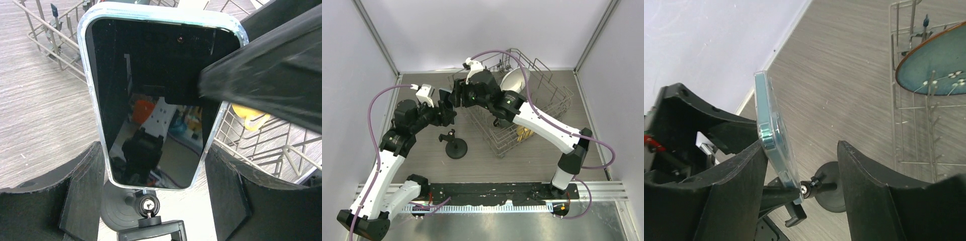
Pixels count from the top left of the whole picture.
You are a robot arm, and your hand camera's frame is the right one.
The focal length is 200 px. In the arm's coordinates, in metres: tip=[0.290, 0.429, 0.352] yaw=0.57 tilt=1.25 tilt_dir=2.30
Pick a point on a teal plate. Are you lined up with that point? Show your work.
Teal plate: at (935, 70)
Going straight down, the gripper lands at: (802, 143)
Error right in the image ≈ 0.142 m
Error up in the image ≈ 0.156 m
Image right, in the arm's axes = (cos(yaw), sin(yaw)) = (cos(0.57), sin(0.57)) = (0.842, 0.540)
Image up, in the arm's axes = (-sin(yaw), cos(yaw)) = (-0.540, 0.842)
Move = error right × image right + error up × image up = 0.142 × (0.842, 0.540) + 0.156 × (-0.540, 0.842) = (0.035, 0.208) m
New position = tip + move = (0.290, 0.429) + (0.035, 0.208) = (0.325, 0.637) m
Distance to move = √(0.035² + 0.208²) = 0.211 m
Lined up (within 0.02 m)? 0.211 ≥ 0.02, so no
